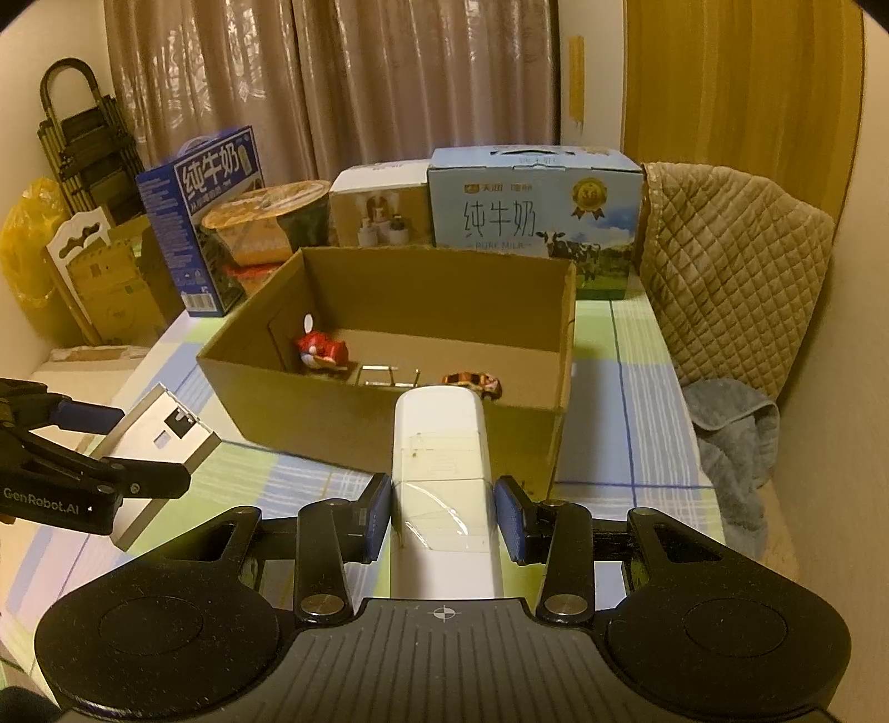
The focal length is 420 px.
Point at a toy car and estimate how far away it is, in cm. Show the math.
Position in the image: (489, 385)
Edge pixels: (453, 374), (502, 392)
Span in pixels = √((502 - 453)² + (392 - 374)²) = 52 px
Physical span ≈ 5.7 cm
Depth = focal length × physical span / span in pixels = 420 × 5.7 / 52 = 46.0 cm
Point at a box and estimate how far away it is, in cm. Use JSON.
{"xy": [495, 315], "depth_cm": 48.3}
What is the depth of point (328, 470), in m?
0.41
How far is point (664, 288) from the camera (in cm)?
61.4
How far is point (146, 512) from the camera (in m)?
0.17
